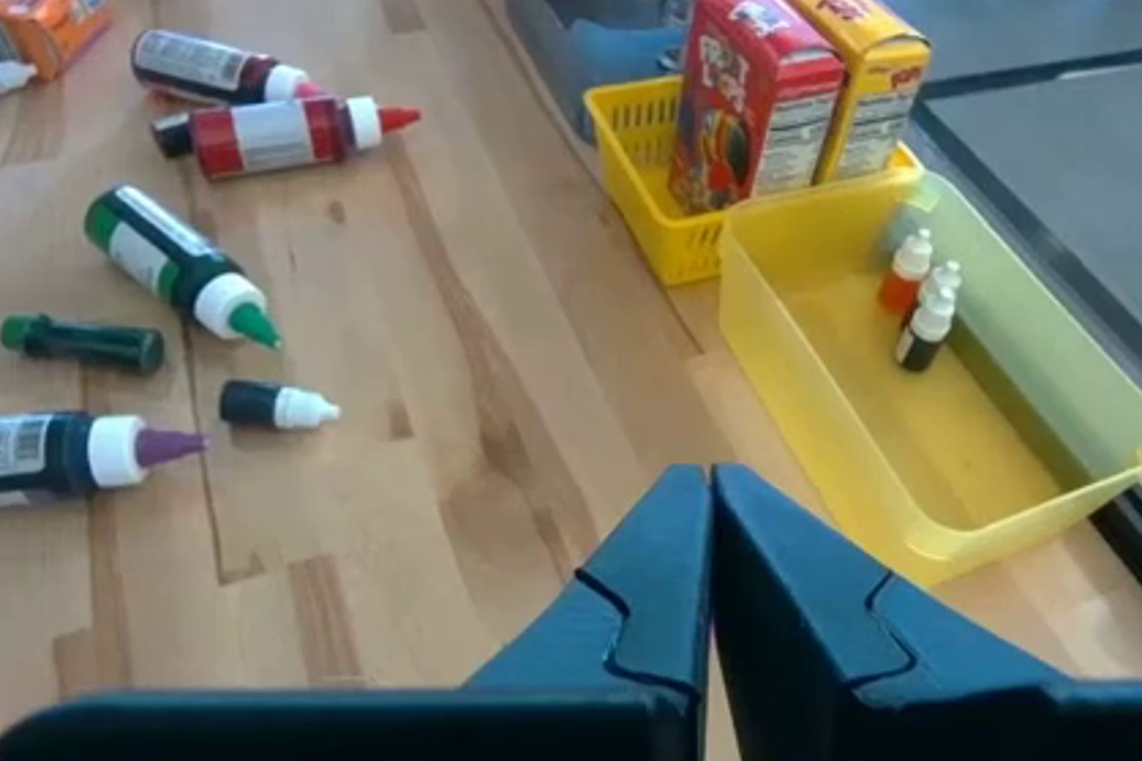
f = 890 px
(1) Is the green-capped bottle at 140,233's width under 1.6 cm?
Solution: nope
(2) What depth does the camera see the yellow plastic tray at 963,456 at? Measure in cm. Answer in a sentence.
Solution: The yellow plastic tray at 963,456 sits about 41.2 cm away.
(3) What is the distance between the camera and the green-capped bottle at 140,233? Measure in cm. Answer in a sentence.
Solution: Its depth is about 40.3 cm.
